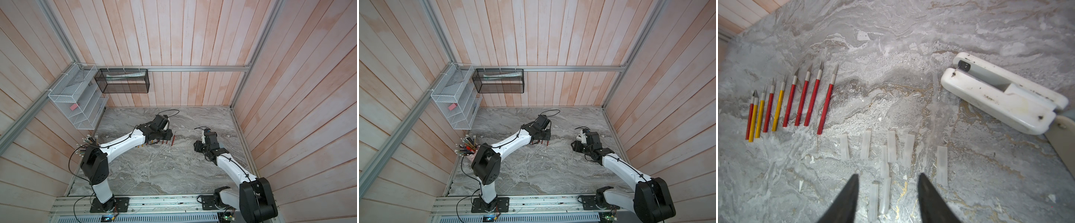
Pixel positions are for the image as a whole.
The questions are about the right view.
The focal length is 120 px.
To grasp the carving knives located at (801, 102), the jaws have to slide left.
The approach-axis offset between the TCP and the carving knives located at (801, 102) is 20 centimetres.
